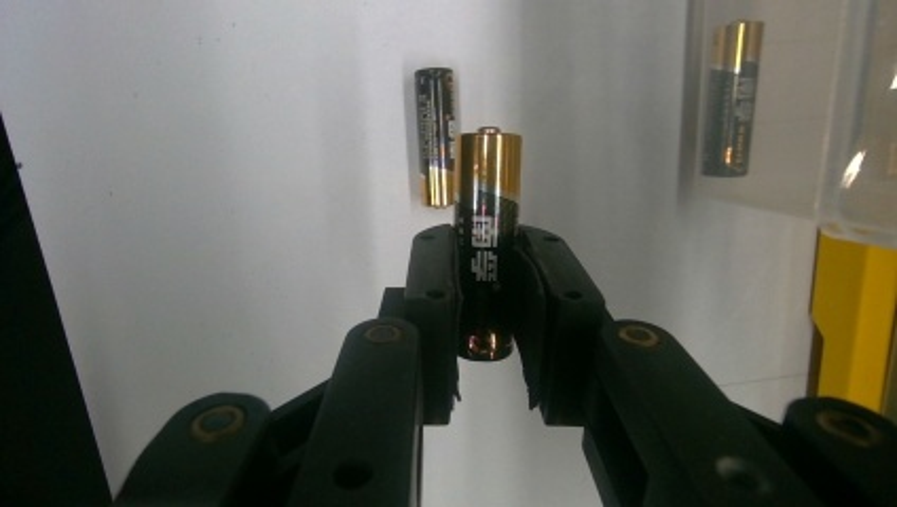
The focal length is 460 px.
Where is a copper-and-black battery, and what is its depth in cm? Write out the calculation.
Position in the image: (487, 208)
Opposite edges: (458, 242), (513, 245)
Size in pixels = √((513 − 458)² + (245 − 242)²) = 55 px
Physical size ≈ 1.1 cm
Distance from the camera = focal length × physical size ÷ size in pixels = 460 × 1.1 ÷ 55 = 9.2 cm
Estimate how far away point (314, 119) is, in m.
0.17
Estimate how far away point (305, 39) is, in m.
0.17
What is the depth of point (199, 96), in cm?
16.6
